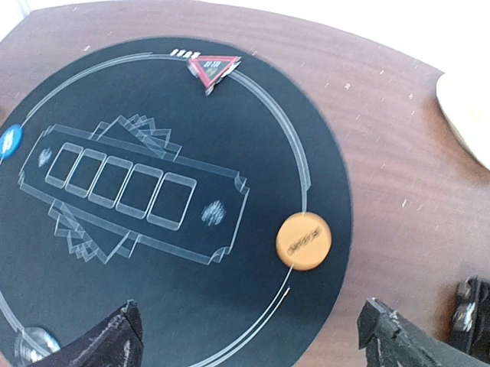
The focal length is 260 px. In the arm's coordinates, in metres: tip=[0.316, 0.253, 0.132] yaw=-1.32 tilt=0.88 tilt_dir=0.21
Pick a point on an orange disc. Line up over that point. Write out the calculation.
Orange disc: pixel (303, 240)
Spot straight below the gripper: (245, 311)
Error right in the picture ≈ 0.052 m
Error up in the picture ≈ 0.061 m
Picture right, in the arm's axes = (cos(yaw), sin(yaw)) = (cos(-1.32), sin(-1.32)) = (0.248, -0.969)
Picture up, in the arm's axes = (-sin(yaw), cos(yaw)) = (0.969, 0.248)
Move = error right × picture right + error up × picture up = 0.052 × (0.248, -0.969) + 0.061 × (0.969, 0.248) = (0.072, -0.035) m
Target = tip + move = (0.316, 0.253) + (0.072, -0.035) = (0.388, 0.218) m
Length of the move = √(0.072² + (-0.035)²) = 0.080 m
Lined up before the move (within 0.02 m)? 0.080 ≥ 0.02, so no
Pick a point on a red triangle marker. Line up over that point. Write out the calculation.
Red triangle marker: pixel (210, 69)
Spot straight below the gripper: (245, 311)
Error right in the picture ≈ -0.042 m
Error up in the picture ≈ 0.266 m
Picture right, in the arm's axes = (cos(yaw), sin(yaw)) = (cos(-1.32), sin(-1.32)) = (0.248, -0.969)
Picture up, in the arm's axes = (-sin(yaw), cos(yaw)) = (0.969, 0.248)
Move = error right × picture right + error up × picture up = -0.042 × (0.248, -0.969) + 0.266 × (0.969, 0.248) = (0.247, 0.107) m
Target = tip + move = (0.316, 0.253) + (0.247, 0.107) = (0.563, 0.360) m
Length of the move = √(0.247² + 0.107²) = 0.269 m
Lined up before the move (within 0.02 m)? 0.269 ≥ 0.02, so no
